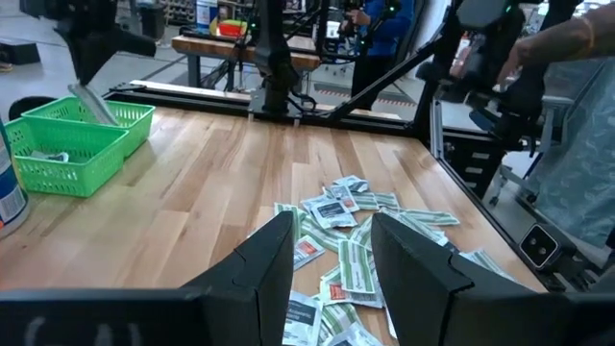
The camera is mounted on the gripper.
**Question:** Find x, y, z, in mm, such that the white packet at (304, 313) is at the fingertip point plus (x, y, z) along the camera axes x right, y down, z forward.
**Answer:** [-15, 113, 190]

**Question:** State the position of the green-and-white strip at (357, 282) relative to the fingertips of the gripper as x, y, z values in mm, with the camera axes being x right, y down, z forward.
**Answer:** [44, 98, 235]

